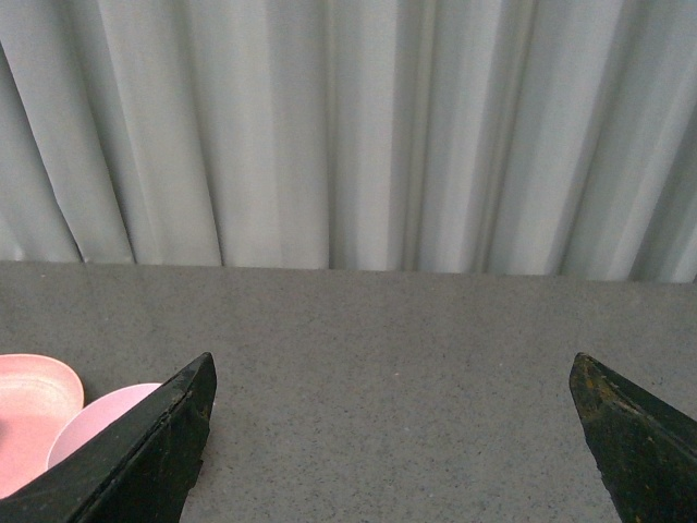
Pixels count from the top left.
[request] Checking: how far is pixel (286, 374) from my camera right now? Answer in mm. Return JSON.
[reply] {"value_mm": 502}
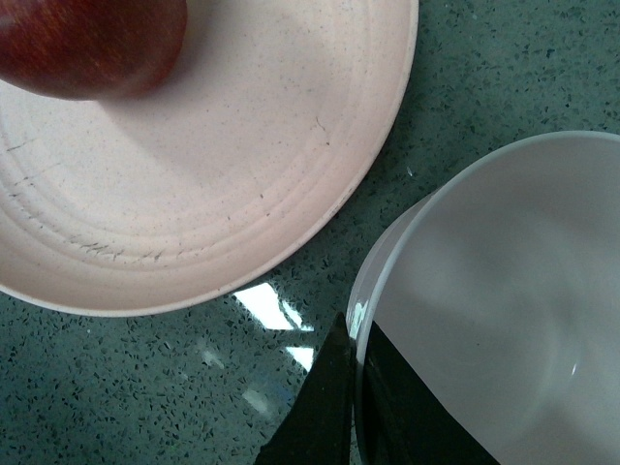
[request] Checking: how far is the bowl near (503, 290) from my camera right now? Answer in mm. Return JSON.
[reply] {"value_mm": 149}
